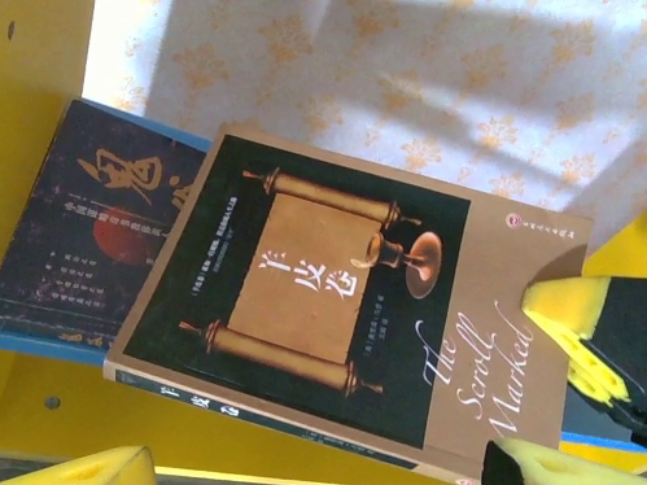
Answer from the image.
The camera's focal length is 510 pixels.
### Compared with the dark book at 110,189, which side edge of the frame is the brown book at 329,300 farther from, right or left?
Left

### Which way would a fan aimed from the dark book at 110,189 at the brown book at 329,300 push the air, left or right as seen by the camera?
Right

